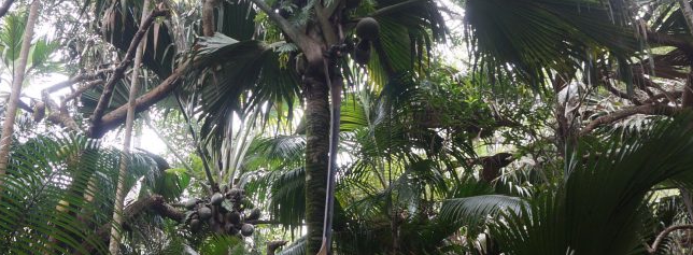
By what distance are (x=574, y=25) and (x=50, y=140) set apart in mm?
2893

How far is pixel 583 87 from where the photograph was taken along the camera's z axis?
6800mm

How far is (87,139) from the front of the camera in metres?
3.03

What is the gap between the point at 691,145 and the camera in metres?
2.42

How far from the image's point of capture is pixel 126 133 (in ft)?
16.5

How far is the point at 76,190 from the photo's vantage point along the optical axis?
2852mm

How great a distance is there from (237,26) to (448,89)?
187 cm

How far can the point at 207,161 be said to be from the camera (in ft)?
20.2

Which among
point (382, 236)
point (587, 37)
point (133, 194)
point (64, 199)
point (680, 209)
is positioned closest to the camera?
point (64, 199)

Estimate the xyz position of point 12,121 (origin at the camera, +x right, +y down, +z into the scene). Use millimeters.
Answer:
(-2318, -45, 4494)

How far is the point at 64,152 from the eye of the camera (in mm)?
2902

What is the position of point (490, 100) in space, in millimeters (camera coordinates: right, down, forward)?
(1298, -247, 6435)

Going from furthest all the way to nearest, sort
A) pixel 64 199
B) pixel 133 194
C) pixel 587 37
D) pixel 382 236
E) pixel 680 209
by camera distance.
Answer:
pixel 680 209, pixel 133 194, pixel 382 236, pixel 587 37, pixel 64 199

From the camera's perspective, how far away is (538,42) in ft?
13.9

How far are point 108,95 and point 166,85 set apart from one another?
1.66 feet

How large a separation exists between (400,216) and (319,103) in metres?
2.33

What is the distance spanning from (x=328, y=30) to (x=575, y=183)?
180 cm

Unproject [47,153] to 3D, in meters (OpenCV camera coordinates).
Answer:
(-1.31, 0.11, 2.85)

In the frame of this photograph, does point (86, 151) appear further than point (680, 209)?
No

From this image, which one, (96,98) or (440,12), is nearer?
(440,12)

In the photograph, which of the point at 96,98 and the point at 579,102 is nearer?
the point at 579,102

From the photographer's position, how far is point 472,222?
487 centimetres

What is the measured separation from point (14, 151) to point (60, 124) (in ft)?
10.7
